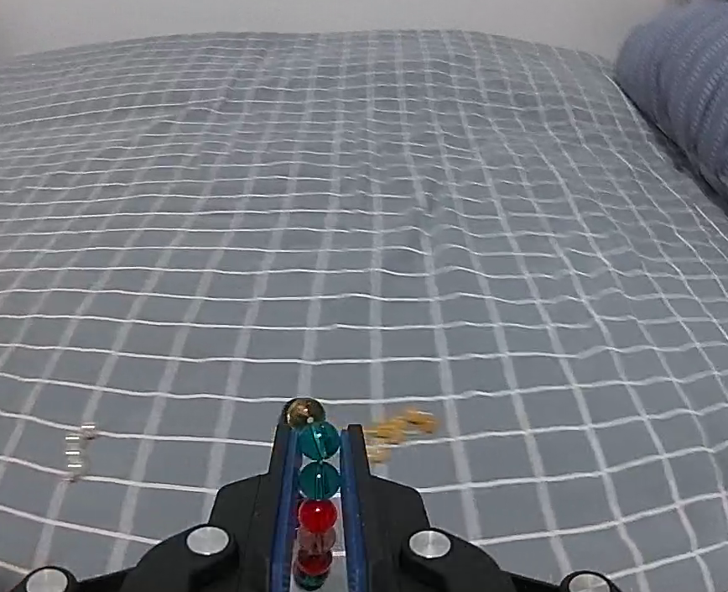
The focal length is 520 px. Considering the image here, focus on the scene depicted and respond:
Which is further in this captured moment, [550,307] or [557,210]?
[557,210]

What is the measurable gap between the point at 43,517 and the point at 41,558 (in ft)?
0.094

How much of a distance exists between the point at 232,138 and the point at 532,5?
0.731 meters

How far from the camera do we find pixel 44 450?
0.930 ft

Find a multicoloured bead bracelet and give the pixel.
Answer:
(317, 483)

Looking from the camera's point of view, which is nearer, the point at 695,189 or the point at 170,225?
the point at 170,225

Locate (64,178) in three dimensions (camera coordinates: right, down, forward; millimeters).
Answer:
(-405, -165, 607)

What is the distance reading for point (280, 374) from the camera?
358 mm

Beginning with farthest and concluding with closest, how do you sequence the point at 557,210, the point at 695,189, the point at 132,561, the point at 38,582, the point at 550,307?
1. the point at 695,189
2. the point at 557,210
3. the point at 550,307
4. the point at 132,561
5. the point at 38,582

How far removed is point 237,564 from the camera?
0.241 ft

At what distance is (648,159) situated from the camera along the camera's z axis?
728mm

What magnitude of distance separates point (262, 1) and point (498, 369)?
937 millimetres

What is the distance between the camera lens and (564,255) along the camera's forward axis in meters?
0.508

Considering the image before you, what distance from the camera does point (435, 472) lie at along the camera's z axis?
0.299 metres

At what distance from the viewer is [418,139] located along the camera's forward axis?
708mm

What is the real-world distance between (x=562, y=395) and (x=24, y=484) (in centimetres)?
37.4

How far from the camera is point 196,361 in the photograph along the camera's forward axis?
364 mm

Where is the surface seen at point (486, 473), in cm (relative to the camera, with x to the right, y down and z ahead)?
(7.6, 10.8, 29.8)
